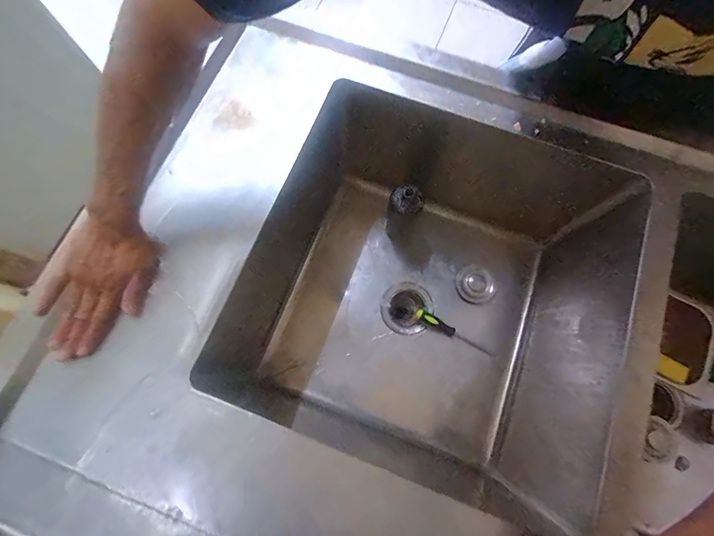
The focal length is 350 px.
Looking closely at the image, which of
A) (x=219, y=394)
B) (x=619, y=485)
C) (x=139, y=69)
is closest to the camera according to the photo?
(x=139, y=69)

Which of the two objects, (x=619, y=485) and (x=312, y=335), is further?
(x=312, y=335)

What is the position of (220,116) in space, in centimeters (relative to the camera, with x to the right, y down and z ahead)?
(-20.6, -22.8, 52.6)

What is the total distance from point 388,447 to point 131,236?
54.9cm

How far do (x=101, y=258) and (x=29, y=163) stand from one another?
1124 millimetres

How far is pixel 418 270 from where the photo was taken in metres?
0.791

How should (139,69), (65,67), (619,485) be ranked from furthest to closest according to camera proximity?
(65,67) → (619,485) → (139,69)

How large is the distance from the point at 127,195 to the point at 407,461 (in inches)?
23.99

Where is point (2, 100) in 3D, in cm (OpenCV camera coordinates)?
(-108.6, -51.4, 107.0)

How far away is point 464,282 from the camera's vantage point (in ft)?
2.513

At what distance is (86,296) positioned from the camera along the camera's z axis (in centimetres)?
42.3

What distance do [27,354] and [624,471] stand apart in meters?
0.741

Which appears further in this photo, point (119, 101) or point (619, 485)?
point (619, 485)

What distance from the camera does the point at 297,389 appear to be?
68.5cm

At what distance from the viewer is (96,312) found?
1.410 ft

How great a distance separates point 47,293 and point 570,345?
784 mm

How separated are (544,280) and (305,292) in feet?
1.614

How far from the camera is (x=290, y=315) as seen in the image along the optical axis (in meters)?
0.730

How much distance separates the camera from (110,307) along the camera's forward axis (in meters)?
0.436

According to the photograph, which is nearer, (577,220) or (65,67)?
(577,220)

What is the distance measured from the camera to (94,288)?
0.426 m

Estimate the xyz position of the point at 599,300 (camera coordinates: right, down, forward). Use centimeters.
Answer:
(40.4, 5.4, 58.2)

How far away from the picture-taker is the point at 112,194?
0.407 metres
